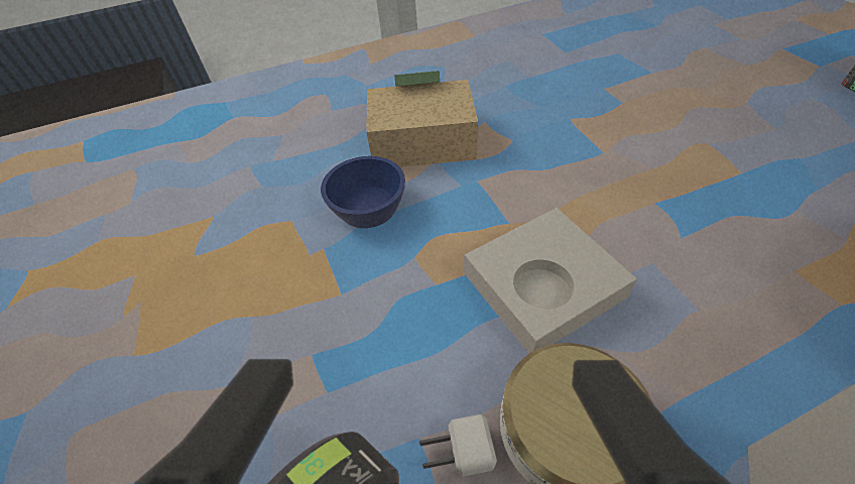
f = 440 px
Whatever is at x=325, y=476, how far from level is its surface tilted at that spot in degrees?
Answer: Around 23 degrees
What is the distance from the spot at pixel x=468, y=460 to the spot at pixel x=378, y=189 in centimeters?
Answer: Around 25.2 centimeters
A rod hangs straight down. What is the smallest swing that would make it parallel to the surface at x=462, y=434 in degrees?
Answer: Around 90 degrees
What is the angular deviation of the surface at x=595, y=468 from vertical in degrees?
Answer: Around 90 degrees
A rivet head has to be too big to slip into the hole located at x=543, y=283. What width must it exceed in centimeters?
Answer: Around 4.2 centimeters
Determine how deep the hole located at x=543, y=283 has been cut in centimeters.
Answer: Around 1.2 centimeters
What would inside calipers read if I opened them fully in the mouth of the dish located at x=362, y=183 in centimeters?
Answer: Around 6.6 centimeters
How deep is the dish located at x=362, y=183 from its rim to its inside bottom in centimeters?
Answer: Around 2.6 centimeters
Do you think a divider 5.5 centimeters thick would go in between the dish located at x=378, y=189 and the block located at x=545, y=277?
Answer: Yes
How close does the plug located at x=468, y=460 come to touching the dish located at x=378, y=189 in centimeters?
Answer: Around 17.4 centimeters
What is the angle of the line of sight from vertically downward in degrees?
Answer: Around 40 degrees
